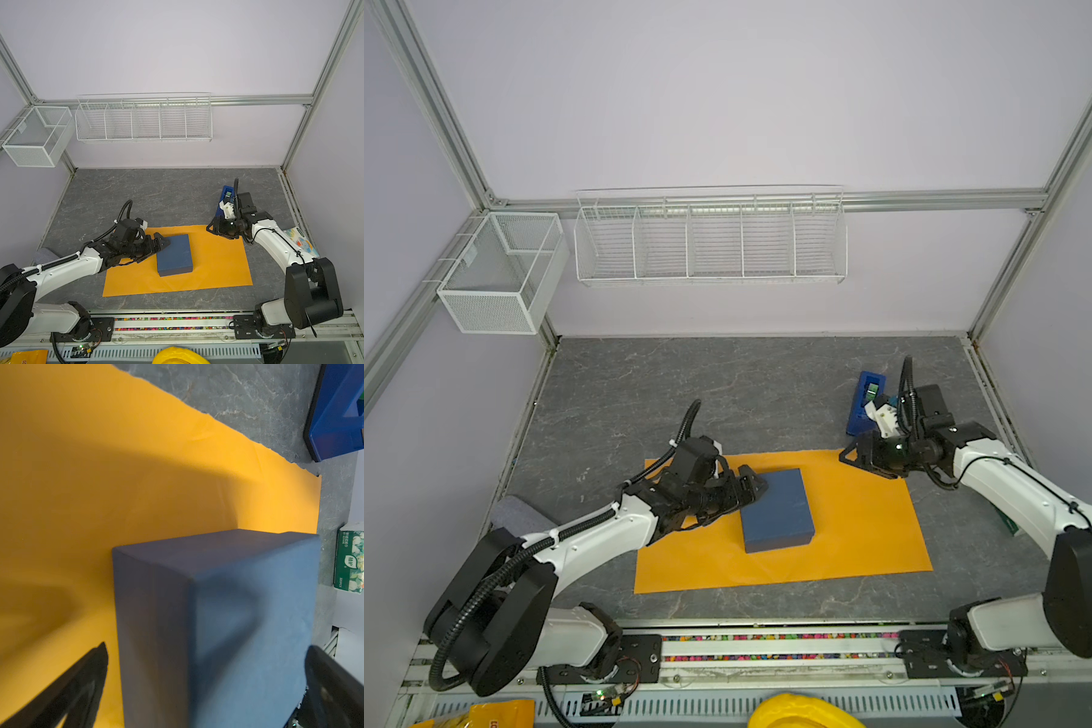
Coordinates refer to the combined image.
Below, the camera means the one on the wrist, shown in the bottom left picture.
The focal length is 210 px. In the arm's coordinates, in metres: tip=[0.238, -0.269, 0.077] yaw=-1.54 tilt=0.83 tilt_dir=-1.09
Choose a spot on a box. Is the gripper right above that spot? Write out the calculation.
Box: pixel (252, 584)
Going straight down, the gripper lands at: (199, 661)
Gap right in the picture ≈ 0.022 m
Gap up in the picture ≈ 0.031 m
Picture right, in the arm's axes = (cos(yaw), sin(yaw)) = (cos(-1.54), sin(-1.54)) = (0.031, -1.000)
Picture up, in the arm's axes = (-sin(yaw), cos(yaw)) = (1.000, 0.031)
Move = gap right * picture right + gap up * picture up = 0.022 * (0.031, -1.000) + 0.031 * (1.000, 0.031) = (0.032, -0.021) m
New position = tip + move = (0.238, -0.269) + (0.032, -0.021) = (0.270, -0.290) m
Length of the move = sqrt(0.032^2 + (-0.021)^2) = 0.038 m
Lined up (within 0.02 m)? 0.038 >= 0.02, so no
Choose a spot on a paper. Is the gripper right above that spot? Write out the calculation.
Paper: pixel (32, 490)
Going straight down, the gripper lands at: (199, 661)
Gap right in the picture ≈ -0.047 m
Gap up in the picture ≈ 0.072 m
Picture right, in the arm's axes = (cos(yaw), sin(yaw)) = (cos(-1.54), sin(-1.54)) = (0.031, -1.000)
Picture up, in the arm's axes = (-sin(yaw), cos(yaw)) = (1.000, 0.031)
Move = gap right * picture right + gap up * picture up = -0.047 * (0.031, -1.000) + 0.072 * (1.000, 0.031) = (0.071, 0.049) m
New position = tip + move = (0.238, -0.269) + (0.071, 0.049) = (0.309, -0.220) m
Length of the move = sqrt(0.071^2 + 0.049^2) = 0.086 m
Lined up (within 0.02 m)? 0.086 >= 0.02, so no
